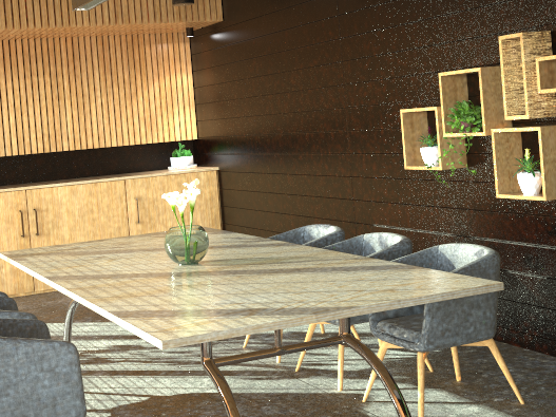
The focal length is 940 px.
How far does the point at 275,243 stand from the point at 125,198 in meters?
4.84

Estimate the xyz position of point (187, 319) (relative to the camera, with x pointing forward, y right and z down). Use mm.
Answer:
(4426, -428, 519)

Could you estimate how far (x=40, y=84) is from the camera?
37.3ft

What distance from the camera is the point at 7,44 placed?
11.2 metres

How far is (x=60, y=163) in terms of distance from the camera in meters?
11.7

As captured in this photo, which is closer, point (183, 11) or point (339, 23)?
point (339, 23)

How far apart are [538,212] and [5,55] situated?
6.99 meters

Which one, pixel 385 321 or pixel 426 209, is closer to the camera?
pixel 385 321

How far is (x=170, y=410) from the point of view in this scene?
6164mm

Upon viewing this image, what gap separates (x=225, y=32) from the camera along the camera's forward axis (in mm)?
11211

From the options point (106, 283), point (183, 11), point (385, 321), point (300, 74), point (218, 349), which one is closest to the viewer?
point (106, 283)

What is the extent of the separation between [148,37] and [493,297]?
7394mm

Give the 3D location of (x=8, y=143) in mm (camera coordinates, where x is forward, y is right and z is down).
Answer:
(11232, -3300, -795)

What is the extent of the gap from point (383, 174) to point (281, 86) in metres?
2.07

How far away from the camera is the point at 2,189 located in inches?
419

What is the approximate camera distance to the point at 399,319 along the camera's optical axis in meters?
6.04

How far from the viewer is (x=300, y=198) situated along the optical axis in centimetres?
1000

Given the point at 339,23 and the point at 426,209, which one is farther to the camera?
the point at 339,23

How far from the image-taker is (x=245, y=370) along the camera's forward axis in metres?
7.03

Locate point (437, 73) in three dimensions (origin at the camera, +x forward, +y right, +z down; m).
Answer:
(7.65, 1.28, -1.09)

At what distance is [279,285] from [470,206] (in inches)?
111

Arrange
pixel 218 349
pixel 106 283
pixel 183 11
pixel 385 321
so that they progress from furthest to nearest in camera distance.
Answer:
pixel 183 11 → pixel 218 349 → pixel 385 321 → pixel 106 283

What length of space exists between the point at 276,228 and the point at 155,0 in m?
3.03
